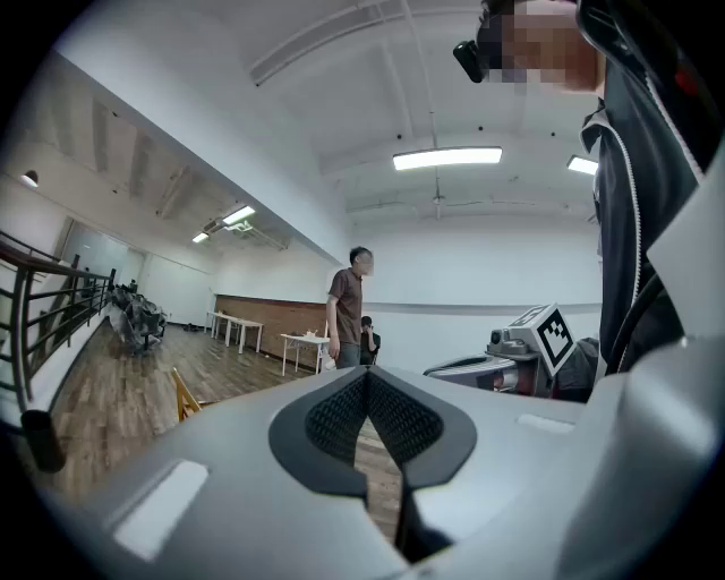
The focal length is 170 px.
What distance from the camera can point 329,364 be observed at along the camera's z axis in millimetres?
2792

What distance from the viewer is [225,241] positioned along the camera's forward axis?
455.8 cm

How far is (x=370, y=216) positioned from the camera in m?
3.25

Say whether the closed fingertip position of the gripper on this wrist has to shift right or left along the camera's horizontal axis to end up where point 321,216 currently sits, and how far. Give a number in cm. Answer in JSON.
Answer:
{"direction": "left", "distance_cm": 66.0}

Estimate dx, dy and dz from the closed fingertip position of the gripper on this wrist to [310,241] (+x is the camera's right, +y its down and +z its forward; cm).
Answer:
(-75.6, -64.1, 218.4)

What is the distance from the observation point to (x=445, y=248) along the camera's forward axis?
106.30 inches

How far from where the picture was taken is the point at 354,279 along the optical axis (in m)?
1.54

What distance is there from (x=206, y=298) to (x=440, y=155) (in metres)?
7.28

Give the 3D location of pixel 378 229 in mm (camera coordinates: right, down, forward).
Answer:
(281, -1058, 3221)

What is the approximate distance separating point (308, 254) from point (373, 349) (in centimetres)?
256.2

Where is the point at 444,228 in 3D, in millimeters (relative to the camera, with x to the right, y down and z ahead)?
(1415, -983, 2780)

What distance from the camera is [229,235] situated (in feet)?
13.54

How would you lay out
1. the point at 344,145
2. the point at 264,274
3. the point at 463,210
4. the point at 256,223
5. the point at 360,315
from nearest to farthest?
the point at 360,315
the point at 344,145
the point at 463,210
the point at 256,223
the point at 264,274

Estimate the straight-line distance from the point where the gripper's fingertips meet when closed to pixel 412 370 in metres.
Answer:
2.87

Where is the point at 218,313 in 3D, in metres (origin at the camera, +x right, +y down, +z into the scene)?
(-5.011, 1.012, 4.759)

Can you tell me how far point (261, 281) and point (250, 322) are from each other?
1.11 meters

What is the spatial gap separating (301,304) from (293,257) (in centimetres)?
118.2

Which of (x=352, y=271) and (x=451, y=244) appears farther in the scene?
(x=451, y=244)

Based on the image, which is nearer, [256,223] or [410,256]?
[410,256]

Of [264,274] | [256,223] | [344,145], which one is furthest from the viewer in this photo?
[264,274]

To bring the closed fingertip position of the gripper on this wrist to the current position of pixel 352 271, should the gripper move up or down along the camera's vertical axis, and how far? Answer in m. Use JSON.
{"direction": "up", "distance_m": 0.173}

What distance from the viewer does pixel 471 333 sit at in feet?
7.74

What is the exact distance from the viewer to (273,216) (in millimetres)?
1735

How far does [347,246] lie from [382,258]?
0.72m

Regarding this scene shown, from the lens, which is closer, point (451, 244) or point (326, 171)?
point (326, 171)

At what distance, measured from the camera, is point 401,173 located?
91.89 inches

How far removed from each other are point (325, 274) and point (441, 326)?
243.3 cm
